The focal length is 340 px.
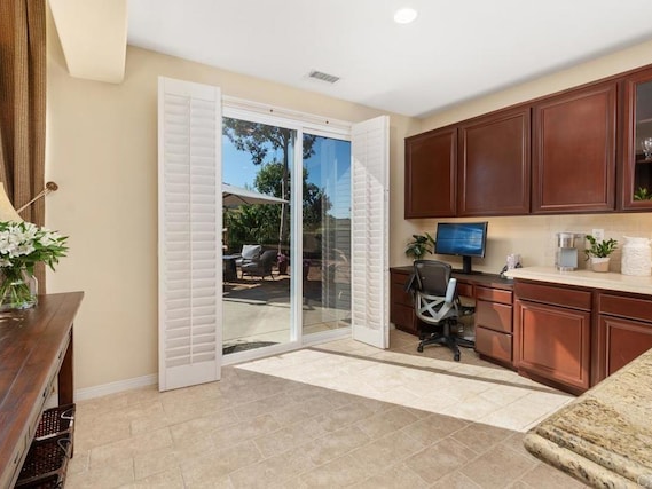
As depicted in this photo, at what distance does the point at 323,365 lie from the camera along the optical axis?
323cm

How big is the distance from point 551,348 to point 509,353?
0.41 metres

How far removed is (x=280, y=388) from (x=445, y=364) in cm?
157

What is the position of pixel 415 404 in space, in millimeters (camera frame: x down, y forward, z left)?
(1178, 2510, -658)

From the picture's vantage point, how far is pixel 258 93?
3.35 meters

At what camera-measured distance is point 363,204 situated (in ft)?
12.7

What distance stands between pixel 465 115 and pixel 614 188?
1.85 metres

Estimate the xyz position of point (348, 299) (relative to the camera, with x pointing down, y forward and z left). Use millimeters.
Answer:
(659, 4106, -277)

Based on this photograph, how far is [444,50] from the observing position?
2.80 meters

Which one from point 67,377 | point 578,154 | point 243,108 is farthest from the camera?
point 243,108

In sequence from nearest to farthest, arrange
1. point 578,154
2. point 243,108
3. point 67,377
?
point 67,377
point 578,154
point 243,108

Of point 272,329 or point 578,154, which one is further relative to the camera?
point 272,329

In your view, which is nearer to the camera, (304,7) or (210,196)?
(304,7)

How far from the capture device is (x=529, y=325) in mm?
2872

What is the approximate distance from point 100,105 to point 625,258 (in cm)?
420

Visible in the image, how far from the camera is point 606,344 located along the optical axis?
2409 mm

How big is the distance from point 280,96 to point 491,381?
330cm

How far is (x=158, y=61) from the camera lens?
285 cm

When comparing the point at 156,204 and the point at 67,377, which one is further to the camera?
the point at 156,204

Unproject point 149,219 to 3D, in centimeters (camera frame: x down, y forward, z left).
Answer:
(-21, 283, 145)

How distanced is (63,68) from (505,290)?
3.96 meters

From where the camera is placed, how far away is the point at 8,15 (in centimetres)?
230

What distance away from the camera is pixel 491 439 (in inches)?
82.3
